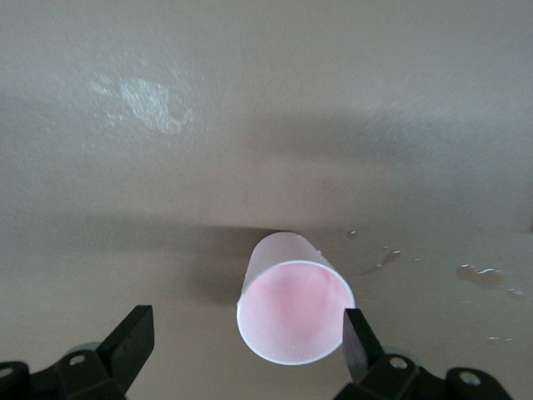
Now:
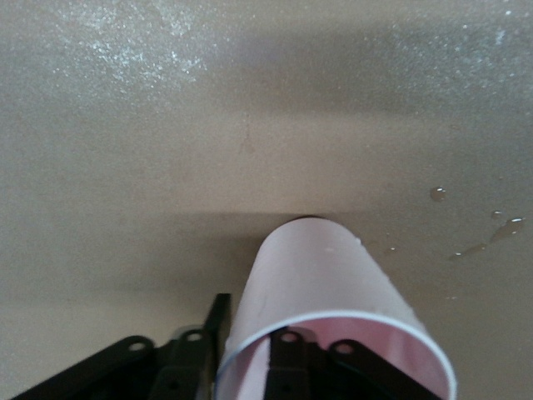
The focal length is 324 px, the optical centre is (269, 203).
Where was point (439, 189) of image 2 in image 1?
[352, 232]
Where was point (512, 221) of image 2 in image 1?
[394, 252]
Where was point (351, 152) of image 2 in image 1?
[309, 203]
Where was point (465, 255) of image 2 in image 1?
[369, 270]
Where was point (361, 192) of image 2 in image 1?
[313, 226]
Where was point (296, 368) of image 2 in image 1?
on the gripper
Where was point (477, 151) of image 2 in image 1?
[374, 211]
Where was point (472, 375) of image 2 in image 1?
hidden
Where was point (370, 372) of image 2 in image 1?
on the gripper
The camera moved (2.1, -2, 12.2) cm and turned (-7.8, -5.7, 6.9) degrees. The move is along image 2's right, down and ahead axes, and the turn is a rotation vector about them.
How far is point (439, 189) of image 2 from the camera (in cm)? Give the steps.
Same point in image 1: (352, 232)
Lens distortion: small
Without the rotation = (352, 232) rotated by (7.8, 5.7, -6.9) degrees = (388, 176)
Shift in x = 388 - 439 = -51 px
Pixels from centre = 388 - 269 = 119 px
Depth = (focal length · move right - pixels from centre · move ahead) / shift = (324 · 2.1 - 119 · 12.2) / (-51) = (680.4 - 1451.8) / (-51) = -771.4 / (-51) = 15.1 cm
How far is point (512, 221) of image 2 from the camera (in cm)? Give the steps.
Same point in image 1: (394, 252)
Lens distortion: small
Without the rotation = (394, 252) rotated by (7.8, 5.7, -6.9) degrees = (434, 191)
Shift in x = 434 - 512 = -78 px
Pixels from centre = 434 - 269 = 165 px
Depth = (focal length · move right - pixels from centre · move ahead) / shift = (324 · 2.1 - 165 · 12.2) / (-78) = (680.4 - 2013) / (-78) = -1332.6 / (-78) = 17.1 cm
